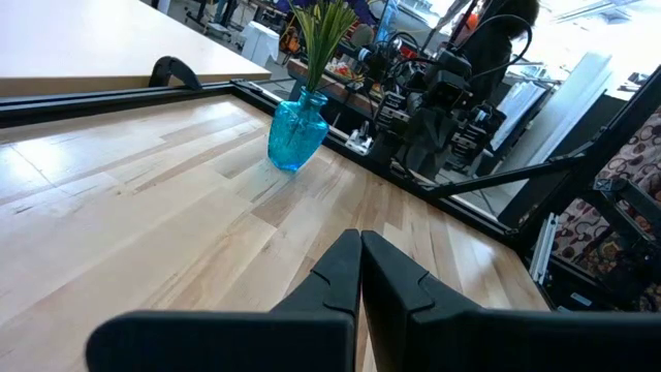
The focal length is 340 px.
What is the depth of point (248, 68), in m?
1.020
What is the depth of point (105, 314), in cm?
22.3
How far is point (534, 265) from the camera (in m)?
0.664
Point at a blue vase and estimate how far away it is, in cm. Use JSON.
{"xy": [300, 125], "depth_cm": 49.7}
